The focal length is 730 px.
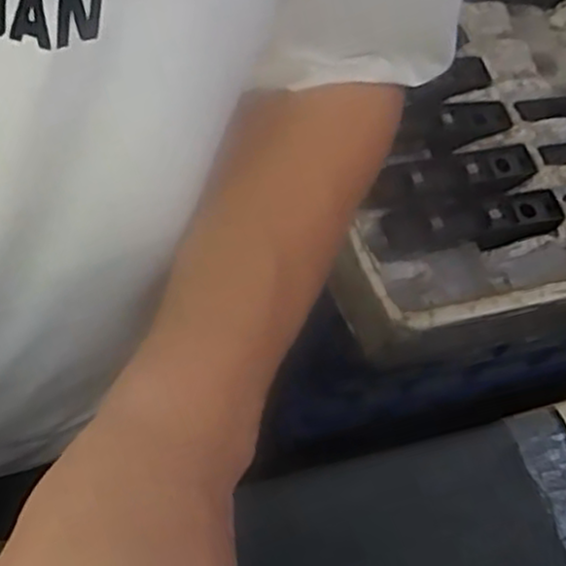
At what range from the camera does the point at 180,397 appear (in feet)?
0.704

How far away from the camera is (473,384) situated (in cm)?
93.0

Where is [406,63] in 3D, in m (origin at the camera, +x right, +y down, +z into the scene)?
(0.054, -0.101, 0.360)

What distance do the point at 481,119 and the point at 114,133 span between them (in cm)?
48.1

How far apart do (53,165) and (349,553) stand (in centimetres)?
21.7

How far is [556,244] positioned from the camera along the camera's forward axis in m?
0.628

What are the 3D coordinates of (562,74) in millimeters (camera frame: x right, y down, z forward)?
(259, -197, 771)

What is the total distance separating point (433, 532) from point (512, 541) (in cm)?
3.6

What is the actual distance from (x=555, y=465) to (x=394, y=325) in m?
0.189

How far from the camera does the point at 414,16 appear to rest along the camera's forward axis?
1.084 feet

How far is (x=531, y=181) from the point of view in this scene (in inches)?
25.47

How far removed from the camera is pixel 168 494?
7.44 inches

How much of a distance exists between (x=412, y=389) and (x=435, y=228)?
1.088 feet

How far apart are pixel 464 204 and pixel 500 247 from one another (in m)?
0.049

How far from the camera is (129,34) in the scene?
22.7 cm

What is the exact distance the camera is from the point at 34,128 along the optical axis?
0.244 m

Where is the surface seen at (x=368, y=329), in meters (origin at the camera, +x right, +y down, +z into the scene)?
(0.059, 0.036, 0.563)

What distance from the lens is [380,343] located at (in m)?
0.562
